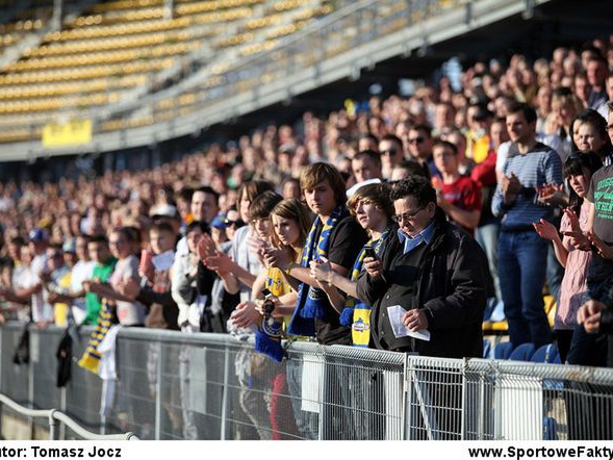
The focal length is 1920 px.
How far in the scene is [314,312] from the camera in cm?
1036

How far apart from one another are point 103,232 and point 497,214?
12070 millimetres

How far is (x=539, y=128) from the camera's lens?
16.0 metres

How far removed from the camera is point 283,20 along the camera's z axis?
4832 cm

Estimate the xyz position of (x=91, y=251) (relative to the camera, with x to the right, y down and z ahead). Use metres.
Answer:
(-1.97, 0.19, 17.49)

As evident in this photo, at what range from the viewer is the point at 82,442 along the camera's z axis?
936cm

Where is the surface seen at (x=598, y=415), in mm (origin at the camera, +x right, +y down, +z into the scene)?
(1011, 642, 6623)

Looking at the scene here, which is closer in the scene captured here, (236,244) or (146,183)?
(236,244)

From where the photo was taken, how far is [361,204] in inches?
399

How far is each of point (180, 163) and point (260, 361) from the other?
28295 mm

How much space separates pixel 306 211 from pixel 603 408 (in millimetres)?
4649

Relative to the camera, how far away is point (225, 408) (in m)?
11.1

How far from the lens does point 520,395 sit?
7146 millimetres

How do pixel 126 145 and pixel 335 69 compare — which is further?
pixel 126 145

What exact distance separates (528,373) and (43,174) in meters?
51.5

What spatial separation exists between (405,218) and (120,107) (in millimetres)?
41448

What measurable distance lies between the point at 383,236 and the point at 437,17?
1908 cm

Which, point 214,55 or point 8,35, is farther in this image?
point 8,35

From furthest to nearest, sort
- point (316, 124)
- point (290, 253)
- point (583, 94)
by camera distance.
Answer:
point (316, 124)
point (583, 94)
point (290, 253)

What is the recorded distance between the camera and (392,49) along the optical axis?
3075 cm

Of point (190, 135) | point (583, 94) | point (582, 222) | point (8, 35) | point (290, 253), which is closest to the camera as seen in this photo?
point (582, 222)

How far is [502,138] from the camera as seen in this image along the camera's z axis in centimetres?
1366

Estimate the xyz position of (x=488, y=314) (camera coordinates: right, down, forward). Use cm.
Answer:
(135, 63, 1418)
